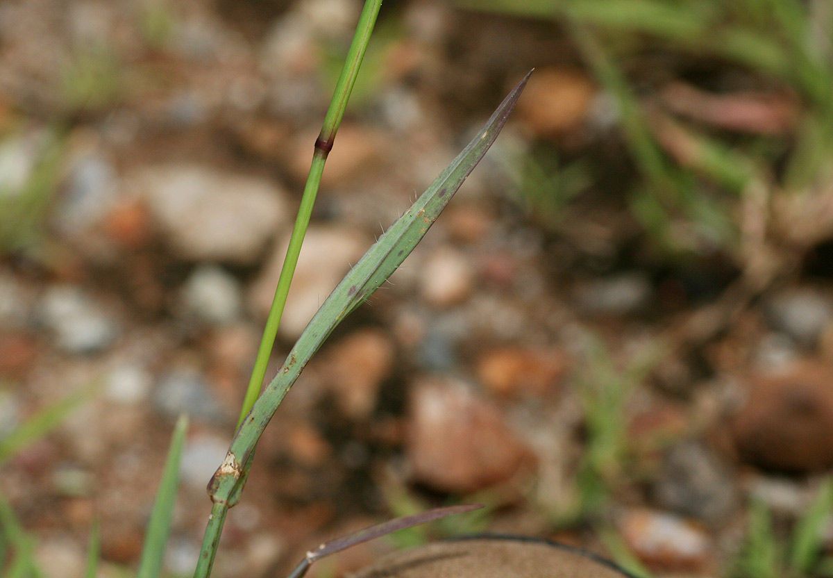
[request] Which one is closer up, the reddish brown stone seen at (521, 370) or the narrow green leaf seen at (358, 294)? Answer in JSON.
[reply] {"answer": "narrow green leaf"}
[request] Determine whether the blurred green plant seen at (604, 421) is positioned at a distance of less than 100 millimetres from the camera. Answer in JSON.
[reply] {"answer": false}
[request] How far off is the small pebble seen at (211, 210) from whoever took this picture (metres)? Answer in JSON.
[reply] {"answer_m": 0.218}
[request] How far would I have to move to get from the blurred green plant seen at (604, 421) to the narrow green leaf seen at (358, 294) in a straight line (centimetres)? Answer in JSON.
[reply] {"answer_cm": 7.6}
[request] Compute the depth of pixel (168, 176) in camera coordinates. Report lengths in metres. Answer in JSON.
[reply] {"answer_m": 0.224}
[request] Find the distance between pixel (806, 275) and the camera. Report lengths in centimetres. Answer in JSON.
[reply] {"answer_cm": 20.2}
